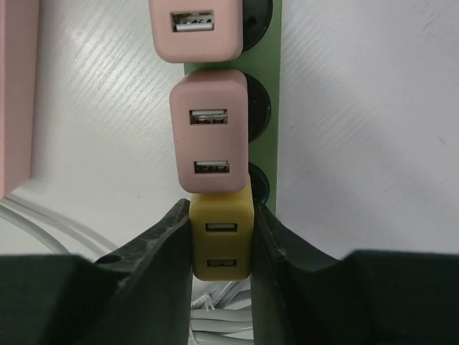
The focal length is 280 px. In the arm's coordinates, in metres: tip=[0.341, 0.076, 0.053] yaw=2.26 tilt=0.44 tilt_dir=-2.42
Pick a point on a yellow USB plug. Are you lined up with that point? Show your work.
Yellow USB plug: at (222, 217)
Spot straight below the gripper: (222, 205)
Gap right in the picture ≈ 0.000 m
Gap up in the picture ≈ 0.018 m (measured in the arm's xy plane; from this camera angle, the point appears below the landing spot)
Picture right, in the arm's axes = (cos(yaw), sin(yaw)) = (cos(2.26), sin(2.26)) = (-0.636, 0.772)
Picture up, in the arm's axes = (-sin(yaw), cos(yaw)) = (-0.772, -0.636)
Move = gap right × picture right + gap up × picture up = 0.000 × (-0.636, 0.772) + 0.018 × (-0.772, -0.636) = (-0.014, -0.011) m
New position = tip + move = (0.341, 0.076) + (-0.014, -0.011) = (0.327, 0.065) m
Distance to move = √((-0.014)² + (-0.011)²) = 0.018 m
Lined up (within 0.02 m)? 0.018 < 0.02, so yes
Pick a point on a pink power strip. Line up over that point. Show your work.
Pink power strip: at (18, 14)
Spot straight below the gripper: (222, 205)
Gap right in the picture ≈ -0.098 m
Gap up in the picture ≈ 0.091 m
Picture right, in the arm's axes = (cos(yaw), sin(yaw)) = (cos(2.26), sin(2.26)) = (-0.636, 0.772)
Picture up, in the arm's axes = (-sin(yaw), cos(yaw)) = (-0.772, -0.636)
Move = gap right × picture right + gap up × picture up = -0.098 × (-0.636, 0.772) + 0.091 × (-0.772, -0.636) = (-0.008, -0.134) m
New position = tip + move = (0.341, 0.076) + (-0.008, -0.134) = (0.333, -0.058) m
Distance to move = √((-0.008)² + (-0.134)²) = 0.134 m
Lined up before moving (within 0.02 m)? 0.134 ≥ 0.02, so no
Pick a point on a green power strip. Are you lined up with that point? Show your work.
Green power strip: at (260, 61)
Spot straight below the gripper: (222, 205)
Gap right in the picture ≈ 0.017 m
Gap up in the picture ≈ 0.071 m
Picture right, in the arm's axes = (cos(yaw), sin(yaw)) = (cos(2.26), sin(2.26)) = (-0.636, 0.772)
Picture up, in the arm's axes = (-sin(yaw), cos(yaw)) = (-0.772, -0.636)
Move = gap right × picture right + gap up × picture up = 0.017 × (-0.636, 0.772) + 0.071 × (-0.772, -0.636) = (-0.066, -0.032) m
New position = tip + move = (0.341, 0.076) + (-0.066, -0.032) = (0.275, 0.044) m
Distance to move = √((-0.066)² + (-0.032)²) = 0.073 m
Lined up (within 0.02 m)? 0.073 ≥ 0.02, so no
